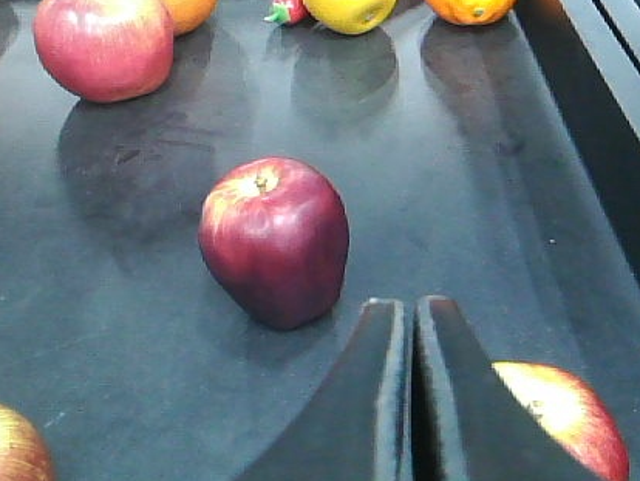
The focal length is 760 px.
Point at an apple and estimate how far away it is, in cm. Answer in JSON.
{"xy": [274, 240], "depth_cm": 35.7}
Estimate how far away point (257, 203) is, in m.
0.364
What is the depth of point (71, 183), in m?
0.502
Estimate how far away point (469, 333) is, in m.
0.104
